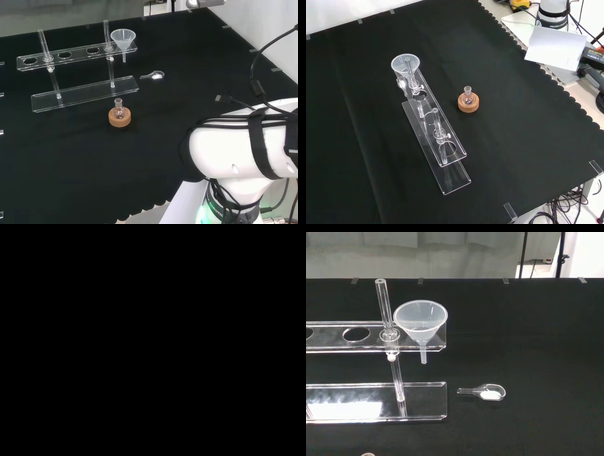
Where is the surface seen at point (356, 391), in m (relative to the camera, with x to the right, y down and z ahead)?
(-0.221, 0.102, 0.632)

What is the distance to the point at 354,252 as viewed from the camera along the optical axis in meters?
1.39

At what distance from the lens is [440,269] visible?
146.6cm

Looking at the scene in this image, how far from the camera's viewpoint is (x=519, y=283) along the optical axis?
1024 mm

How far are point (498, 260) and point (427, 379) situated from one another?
0.97 meters

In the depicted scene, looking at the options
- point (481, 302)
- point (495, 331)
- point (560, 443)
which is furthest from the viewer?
point (481, 302)

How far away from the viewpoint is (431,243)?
1370 mm

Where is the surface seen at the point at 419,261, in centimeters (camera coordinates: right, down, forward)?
(-18.6, -41.4, 143.5)

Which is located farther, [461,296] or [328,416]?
[461,296]

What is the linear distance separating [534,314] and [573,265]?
762mm

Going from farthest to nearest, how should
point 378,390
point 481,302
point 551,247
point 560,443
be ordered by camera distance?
1. point 551,247
2. point 481,302
3. point 378,390
4. point 560,443

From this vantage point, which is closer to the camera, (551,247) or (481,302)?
(481,302)

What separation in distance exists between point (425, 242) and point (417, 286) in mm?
470

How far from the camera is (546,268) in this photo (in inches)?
77.92

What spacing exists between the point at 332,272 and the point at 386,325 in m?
1.14

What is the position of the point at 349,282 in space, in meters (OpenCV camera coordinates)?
(-0.370, -0.215, 0.998)

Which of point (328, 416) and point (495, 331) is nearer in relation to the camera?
point (328, 416)

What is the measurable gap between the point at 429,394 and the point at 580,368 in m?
0.38

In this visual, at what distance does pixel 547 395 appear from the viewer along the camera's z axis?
63.6 centimetres

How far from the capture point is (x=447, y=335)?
0.79m

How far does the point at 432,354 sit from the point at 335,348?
0.30m

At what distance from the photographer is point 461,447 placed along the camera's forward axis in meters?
0.54

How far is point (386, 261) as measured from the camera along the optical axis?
1421mm
